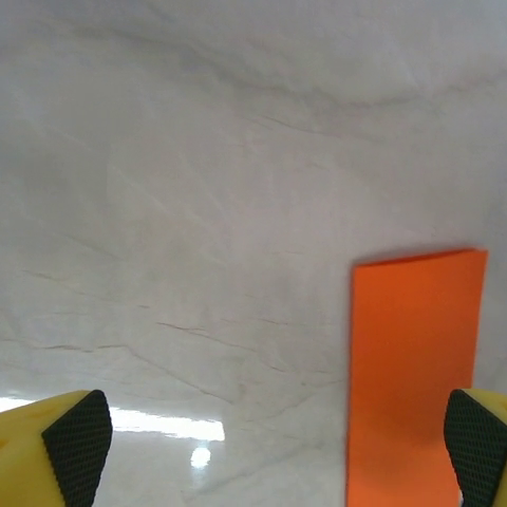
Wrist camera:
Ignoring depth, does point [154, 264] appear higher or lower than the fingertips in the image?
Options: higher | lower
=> higher
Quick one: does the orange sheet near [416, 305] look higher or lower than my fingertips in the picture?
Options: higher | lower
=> higher
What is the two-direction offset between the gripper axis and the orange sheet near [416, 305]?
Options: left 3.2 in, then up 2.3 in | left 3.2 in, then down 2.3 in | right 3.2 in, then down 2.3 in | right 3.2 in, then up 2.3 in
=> right 3.2 in, then down 2.3 in
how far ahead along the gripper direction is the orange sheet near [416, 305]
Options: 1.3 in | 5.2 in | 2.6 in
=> 5.2 in
